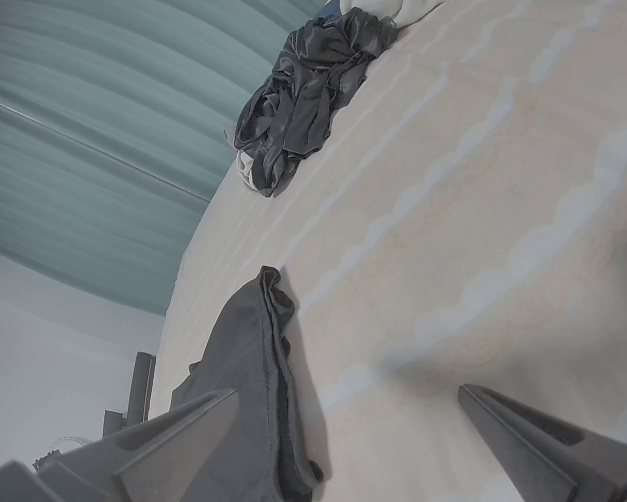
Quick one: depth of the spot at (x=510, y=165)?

The depth is 9.7 centimeters.

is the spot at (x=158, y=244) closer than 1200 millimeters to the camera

no

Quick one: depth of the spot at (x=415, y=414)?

Looks like 9.0 centimeters.

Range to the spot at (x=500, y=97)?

Roughly 11.2 centimeters from the viewpoint.

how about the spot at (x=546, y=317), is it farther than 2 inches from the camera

yes

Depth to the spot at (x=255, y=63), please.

About 119.3 centimeters from the camera.

